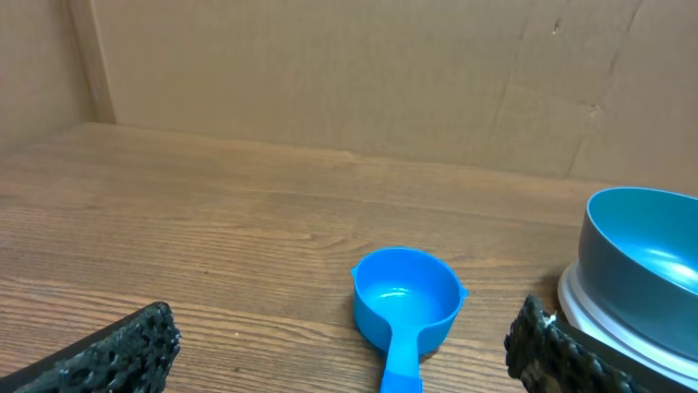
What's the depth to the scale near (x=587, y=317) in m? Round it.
0.29 m.

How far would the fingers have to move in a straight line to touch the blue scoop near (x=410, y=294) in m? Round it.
0.24 m.

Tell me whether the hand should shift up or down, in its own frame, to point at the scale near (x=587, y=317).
Down.

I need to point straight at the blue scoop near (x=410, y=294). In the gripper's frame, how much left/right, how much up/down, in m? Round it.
Right by 0.06 m; down by 0.15 m.

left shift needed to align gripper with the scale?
No.

